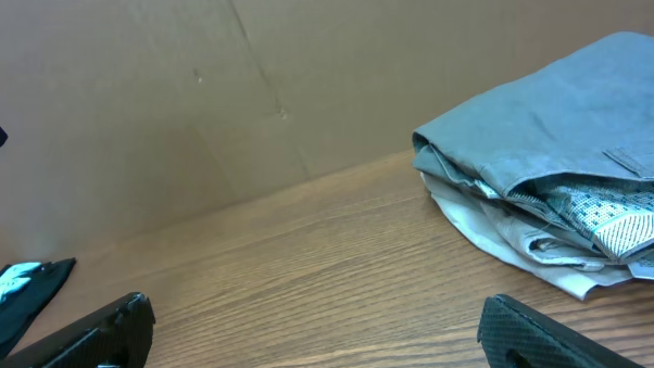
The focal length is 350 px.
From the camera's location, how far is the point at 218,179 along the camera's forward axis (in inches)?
25.63

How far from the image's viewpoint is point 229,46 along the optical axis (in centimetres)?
53.5

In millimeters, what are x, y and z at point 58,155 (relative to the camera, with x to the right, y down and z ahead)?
(-494, -52, 626)

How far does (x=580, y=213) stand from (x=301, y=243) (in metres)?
0.315

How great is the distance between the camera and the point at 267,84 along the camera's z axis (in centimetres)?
56.5

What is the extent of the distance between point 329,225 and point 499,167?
262mm

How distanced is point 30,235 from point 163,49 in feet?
1.718

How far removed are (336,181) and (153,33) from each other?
0.368m

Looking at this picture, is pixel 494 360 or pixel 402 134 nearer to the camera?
pixel 494 360

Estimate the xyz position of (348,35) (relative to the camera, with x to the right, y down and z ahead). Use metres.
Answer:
(0.031, -0.224, 0.529)

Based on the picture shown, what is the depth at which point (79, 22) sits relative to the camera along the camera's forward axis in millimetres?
513

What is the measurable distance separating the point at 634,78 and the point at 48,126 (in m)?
0.810

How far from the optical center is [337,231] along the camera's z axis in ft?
1.546

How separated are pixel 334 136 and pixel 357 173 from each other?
7.6 centimetres

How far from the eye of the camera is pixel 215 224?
629 millimetres

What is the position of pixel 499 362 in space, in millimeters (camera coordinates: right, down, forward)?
(43, 44, 88)

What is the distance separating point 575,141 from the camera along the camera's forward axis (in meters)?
0.291

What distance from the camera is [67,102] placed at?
22.66 inches

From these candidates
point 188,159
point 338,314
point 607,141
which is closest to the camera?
point 607,141

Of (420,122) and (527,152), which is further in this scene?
(420,122)

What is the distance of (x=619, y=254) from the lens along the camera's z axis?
23.1 centimetres

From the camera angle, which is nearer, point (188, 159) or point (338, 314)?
point (338, 314)

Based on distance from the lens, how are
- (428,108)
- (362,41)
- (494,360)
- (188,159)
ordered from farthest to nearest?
(188,159) → (428,108) → (362,41) → (494,360)
